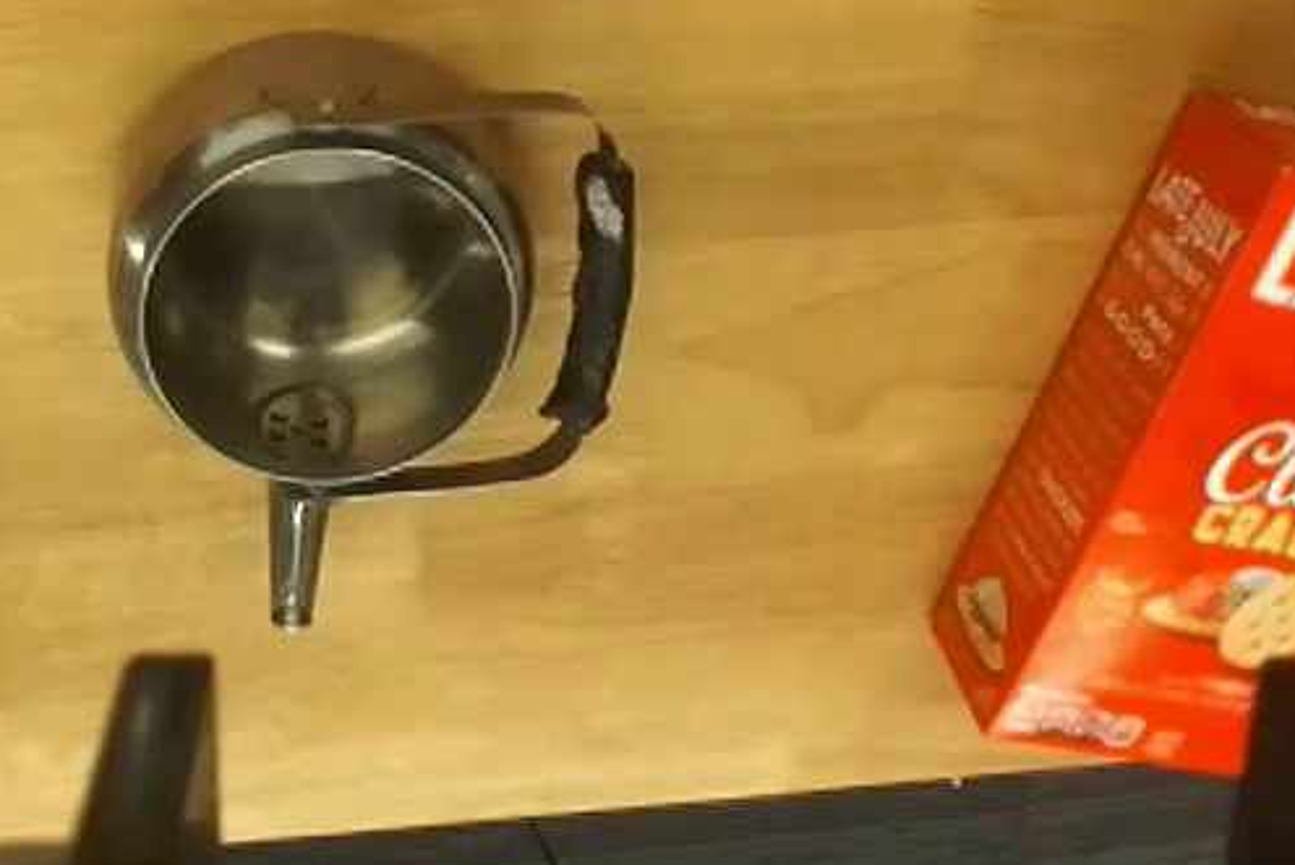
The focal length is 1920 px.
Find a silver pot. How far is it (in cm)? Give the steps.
Position in the image: (319, 231)
Endpoints: (156, 399), (610, 141)
Apparent size = √((610 − 156)² + (399 − 141)²) = 522 px
Physical size ≈ 14.7 cm
Distance from the camera = focal length × physical size ÷ apparent size = 1920 × 14.7 ÷ 522 = 54.1 cm
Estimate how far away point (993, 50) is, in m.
0.543
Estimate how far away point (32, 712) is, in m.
0.654
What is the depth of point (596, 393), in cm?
51.4
